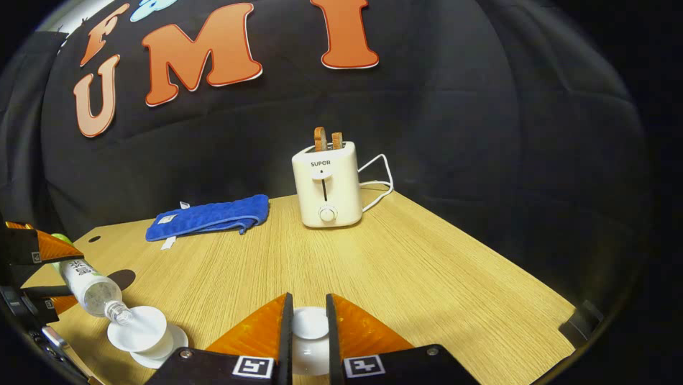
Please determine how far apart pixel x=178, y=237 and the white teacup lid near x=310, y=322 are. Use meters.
0.507 m.
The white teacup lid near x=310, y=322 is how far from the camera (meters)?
0.116 m.
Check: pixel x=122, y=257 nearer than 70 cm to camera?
Yes.
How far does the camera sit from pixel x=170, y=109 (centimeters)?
48.5 cm.
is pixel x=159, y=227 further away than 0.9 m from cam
No.
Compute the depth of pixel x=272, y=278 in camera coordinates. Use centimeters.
29.8 cm.
